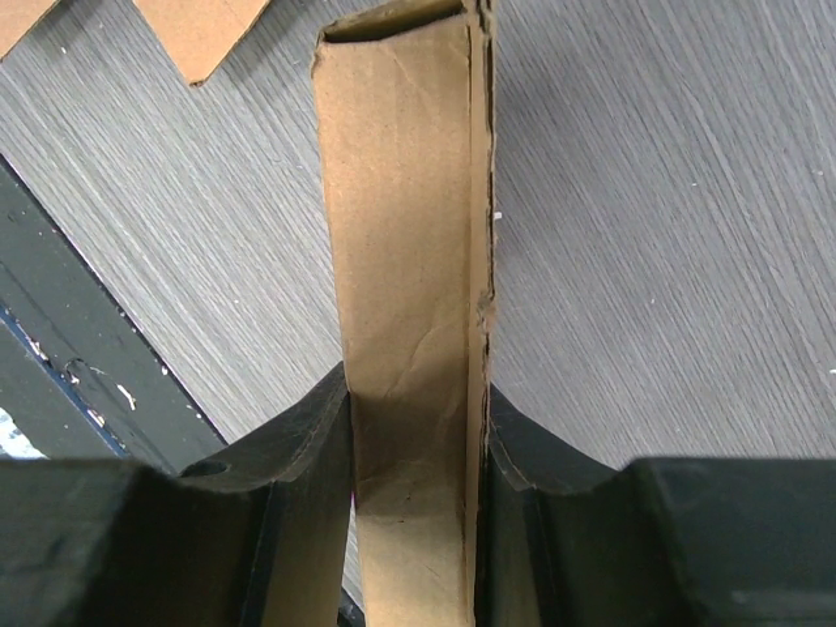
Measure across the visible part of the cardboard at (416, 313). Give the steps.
Physical size ≈ 3.1 cm
Edges: (340, 314), (490, 313)
Apparent size = sqrt((490 - 340)^2 + (314 - 313)^2) = 150 px
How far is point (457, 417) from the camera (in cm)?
11.0
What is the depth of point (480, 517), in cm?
10.8
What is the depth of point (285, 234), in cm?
24.4
